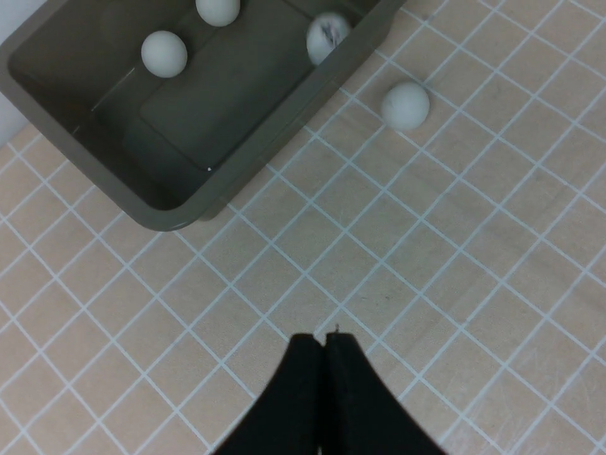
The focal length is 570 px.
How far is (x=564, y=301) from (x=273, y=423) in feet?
1.290

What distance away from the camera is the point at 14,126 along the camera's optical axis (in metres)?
0.539

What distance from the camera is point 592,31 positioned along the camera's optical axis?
488 millimetres

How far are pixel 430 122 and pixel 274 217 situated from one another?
155 mm

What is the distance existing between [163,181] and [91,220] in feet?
0.234

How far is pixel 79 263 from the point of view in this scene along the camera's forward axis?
48.9 centimetres

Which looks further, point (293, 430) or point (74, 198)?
point (74, 198)

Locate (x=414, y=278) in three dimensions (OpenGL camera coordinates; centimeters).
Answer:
(8.7, -4.0, -44.2)

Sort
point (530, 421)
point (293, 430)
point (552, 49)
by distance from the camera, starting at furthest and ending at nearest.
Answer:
point (552, 49), point (530, 421), point (293, 430)

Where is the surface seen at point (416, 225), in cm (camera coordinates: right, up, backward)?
(9.1, 0.1, -45.6)

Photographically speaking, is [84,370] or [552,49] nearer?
[84,370]

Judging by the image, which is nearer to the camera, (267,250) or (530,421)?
(530,421)

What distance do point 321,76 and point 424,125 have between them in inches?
4.67

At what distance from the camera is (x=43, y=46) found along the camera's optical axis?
0.469m

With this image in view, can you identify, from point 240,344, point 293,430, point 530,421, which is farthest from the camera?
point 240,344

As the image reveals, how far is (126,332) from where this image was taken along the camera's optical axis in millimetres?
462

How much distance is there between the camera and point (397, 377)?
0.420 meters

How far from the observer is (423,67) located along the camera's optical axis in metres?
0.501

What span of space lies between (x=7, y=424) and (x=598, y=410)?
1.449ft

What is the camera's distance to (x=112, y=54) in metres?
0.520

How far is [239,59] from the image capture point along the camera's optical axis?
0.529 meters

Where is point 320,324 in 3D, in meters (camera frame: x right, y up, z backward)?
(0.014, -0.075, -0.441)

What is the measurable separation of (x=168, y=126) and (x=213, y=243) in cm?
12.1
